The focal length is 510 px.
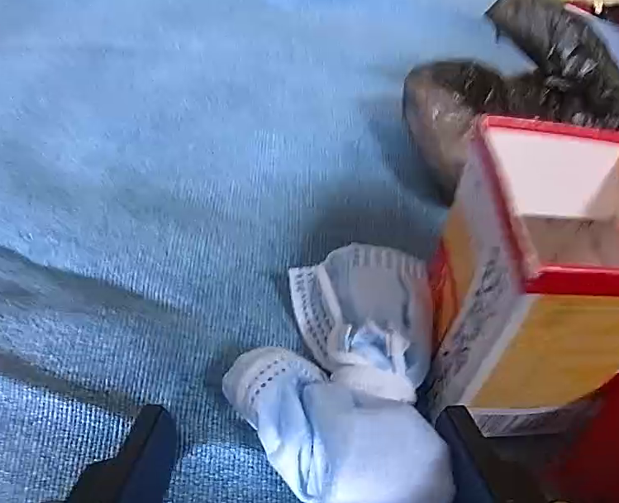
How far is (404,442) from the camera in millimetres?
100

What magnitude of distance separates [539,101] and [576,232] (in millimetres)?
82

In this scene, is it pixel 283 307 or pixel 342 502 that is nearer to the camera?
pixel 342 502

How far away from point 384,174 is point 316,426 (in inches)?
4.74

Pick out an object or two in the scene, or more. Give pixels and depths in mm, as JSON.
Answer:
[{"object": "black plastic bag", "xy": [534, 82], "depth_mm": 177}, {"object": "crumpled pale-blue face mask", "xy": [352, 438], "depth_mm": 99}, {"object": "blue blanket", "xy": [54, 214], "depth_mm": 156}]

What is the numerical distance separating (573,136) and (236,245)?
4.14 inches

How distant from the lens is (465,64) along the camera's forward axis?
179 millimetres

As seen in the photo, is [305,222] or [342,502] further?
[305,222]

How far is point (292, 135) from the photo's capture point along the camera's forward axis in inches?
8.04

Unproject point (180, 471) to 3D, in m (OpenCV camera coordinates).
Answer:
(-0.031, 0.053, 0.112)

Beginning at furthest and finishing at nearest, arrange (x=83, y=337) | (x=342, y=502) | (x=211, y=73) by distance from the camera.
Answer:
(x=211, y=73), (x=83, y=337), (x=342, y=502)

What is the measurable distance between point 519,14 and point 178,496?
8.01 inches

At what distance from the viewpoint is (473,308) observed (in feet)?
0.343

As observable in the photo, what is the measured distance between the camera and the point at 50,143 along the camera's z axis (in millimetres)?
179

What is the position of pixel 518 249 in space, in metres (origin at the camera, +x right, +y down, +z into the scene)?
(0.037, -0.001, 0.085)

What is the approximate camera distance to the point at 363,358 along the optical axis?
12.2 cm

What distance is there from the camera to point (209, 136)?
7.72 inches

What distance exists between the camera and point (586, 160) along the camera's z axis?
0.360ft
